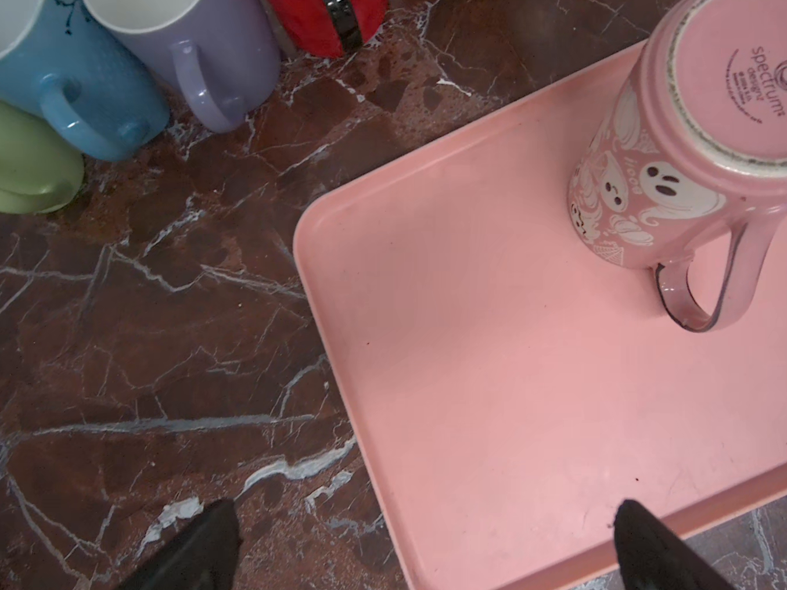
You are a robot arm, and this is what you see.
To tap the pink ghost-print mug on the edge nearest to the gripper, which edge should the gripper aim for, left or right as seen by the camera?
left

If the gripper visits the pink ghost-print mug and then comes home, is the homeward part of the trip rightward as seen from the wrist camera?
no

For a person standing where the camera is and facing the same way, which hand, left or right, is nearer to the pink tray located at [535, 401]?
right

